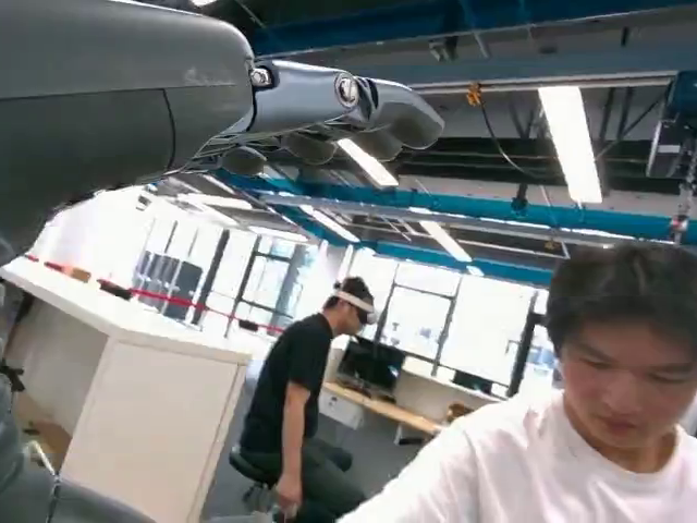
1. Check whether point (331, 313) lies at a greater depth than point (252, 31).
no
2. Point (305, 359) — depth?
That's 1.80 metres.
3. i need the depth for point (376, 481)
Depth: 2.40 metres.
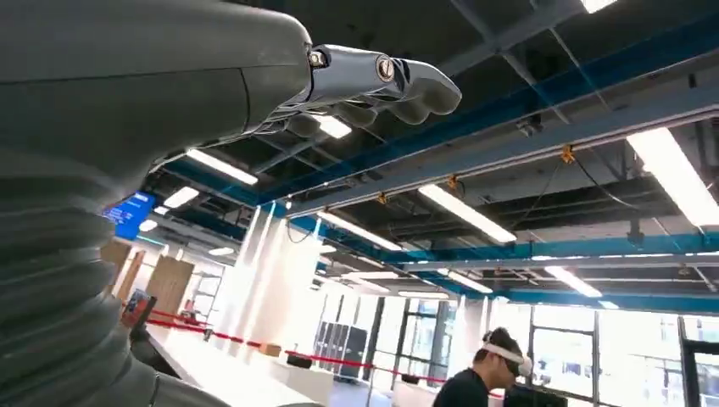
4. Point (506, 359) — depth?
That's 1.57 metres.
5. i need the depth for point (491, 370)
Depth: 1.57 metres.
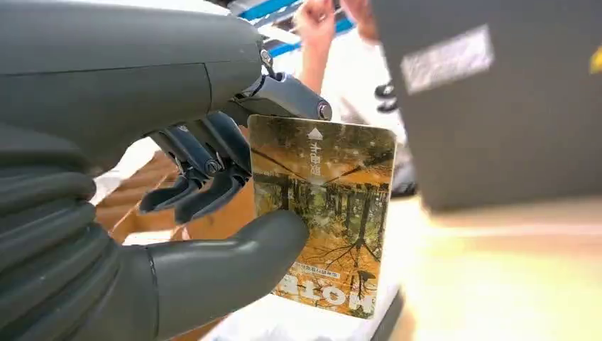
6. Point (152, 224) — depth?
That's 0.27 metres.
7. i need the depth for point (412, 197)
Depth: 0.38 metres.
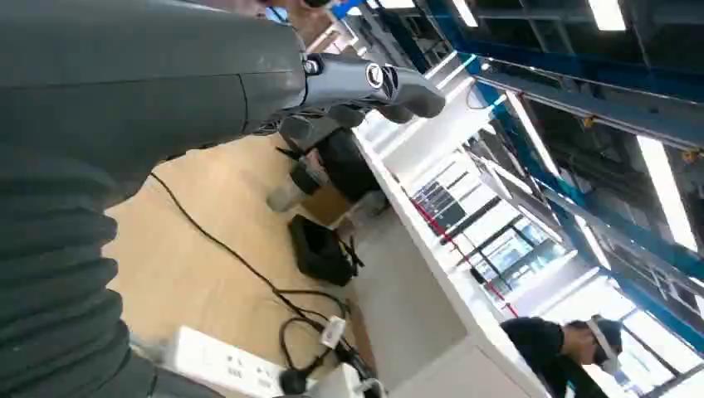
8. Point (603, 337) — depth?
That's 1.48 metres.
